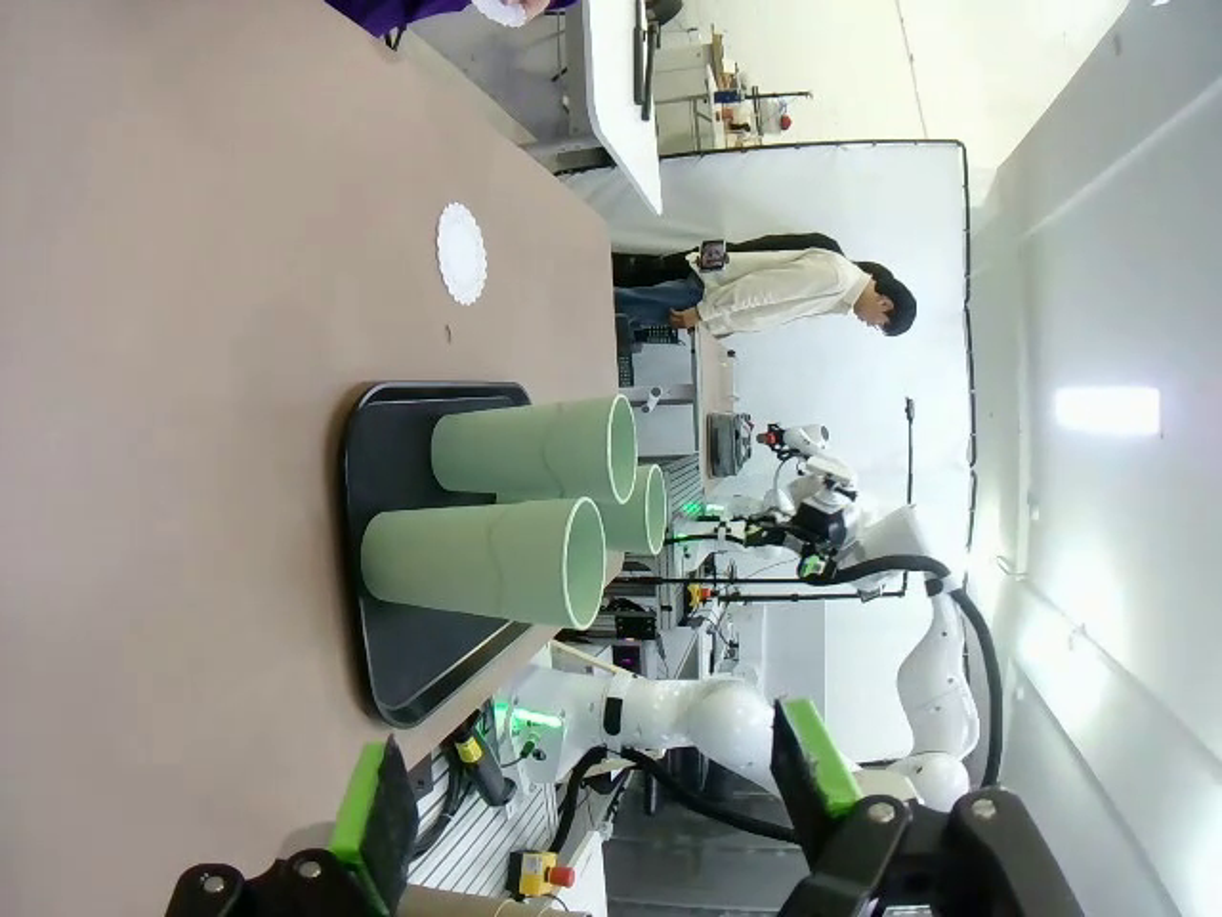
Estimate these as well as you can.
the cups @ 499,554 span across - 0.073 m
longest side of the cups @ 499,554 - 0.171 m
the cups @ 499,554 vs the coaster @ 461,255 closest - the cups
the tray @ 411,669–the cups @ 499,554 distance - 0.190 m
